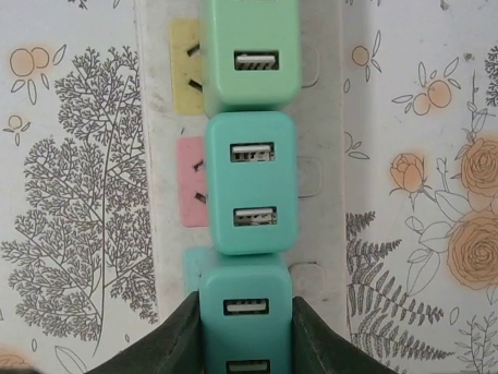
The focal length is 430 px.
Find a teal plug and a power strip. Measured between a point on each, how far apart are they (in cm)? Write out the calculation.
Teal plug: pixel (250, 146), depth ~ 11.8 cm
Power strip: pixel (315, 261), depth ~ 17.3 cm
Difference across the image ~ 4.2 cm
Depth difference = 17.3 - 11.8 = 5.5 cm
Distance = sqrt(difference across the image**2 + depth difference**2) = sqrt(4.2**2 + 5.5**2) = 6.9 cm
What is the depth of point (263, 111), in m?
0.117
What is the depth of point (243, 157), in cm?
11.9
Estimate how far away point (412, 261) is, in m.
0.212
